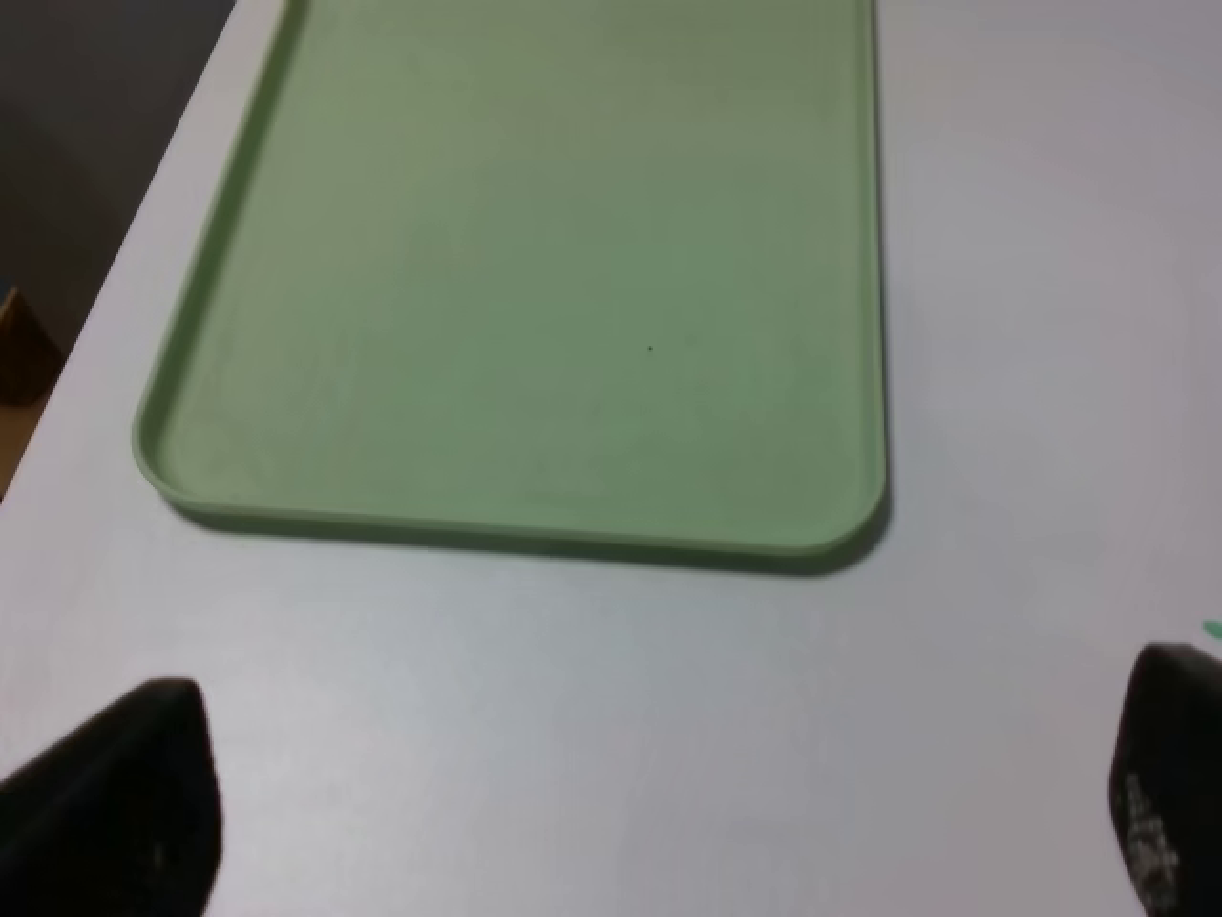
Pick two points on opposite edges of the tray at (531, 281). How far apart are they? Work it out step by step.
True span ≈ 26.6 cm
Edge pixels: (188, 278), (877, 278)
Span in the image = 877 - 188 = 689 px
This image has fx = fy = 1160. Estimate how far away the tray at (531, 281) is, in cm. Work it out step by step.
Distance from the camera = focal length * true span / span in the image = 1160 * 26.6 / 689 = 44.8 cm
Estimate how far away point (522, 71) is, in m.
0.524
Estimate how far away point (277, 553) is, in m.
0.395
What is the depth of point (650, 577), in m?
0.390
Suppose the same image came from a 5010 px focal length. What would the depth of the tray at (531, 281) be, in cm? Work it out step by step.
Distance from the camera = focal length * true span / span in the image = 5010 * 26.6 / 689 = 193.4 cm
